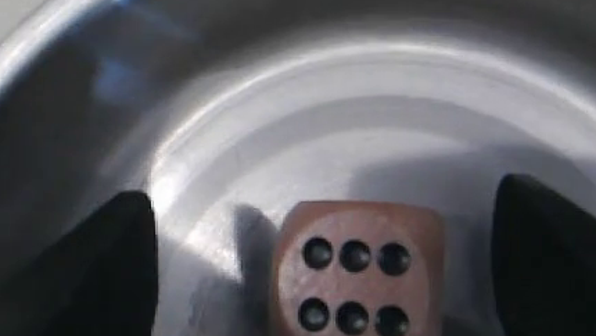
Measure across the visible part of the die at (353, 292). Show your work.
Real size ~ 2.8 cm
Edge pixels: (271, 288), (441, 297)
Apparent size = sqrt((441 - 271)**2 + (297 - 288)**2) = 170 px
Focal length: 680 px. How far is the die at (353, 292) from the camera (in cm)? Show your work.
Distance from the camera = focal length * real size / apparent size = 680 * 2.8 / 170 = 11.2 cm
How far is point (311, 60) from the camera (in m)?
0.154
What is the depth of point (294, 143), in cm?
15.4
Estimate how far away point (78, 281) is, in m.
0.086
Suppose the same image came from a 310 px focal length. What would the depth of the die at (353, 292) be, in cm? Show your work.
Distance from the camera = focal length * real size / apparent size = 310 * 2.8 / 170 = 5.1 cm
